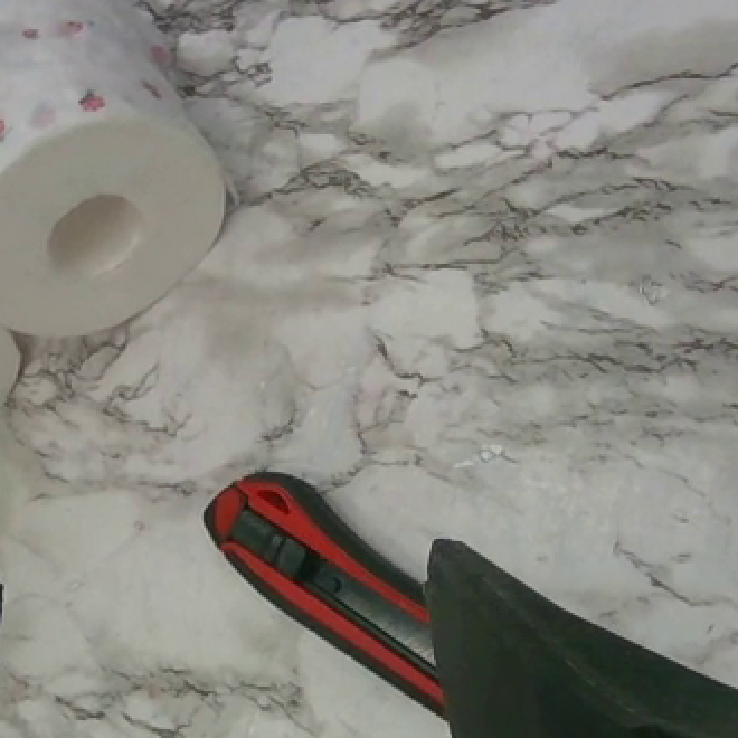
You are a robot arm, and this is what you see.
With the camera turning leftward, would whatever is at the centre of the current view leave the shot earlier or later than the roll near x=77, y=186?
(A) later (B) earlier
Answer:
B
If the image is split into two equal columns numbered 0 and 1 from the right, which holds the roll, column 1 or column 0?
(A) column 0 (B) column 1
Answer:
B
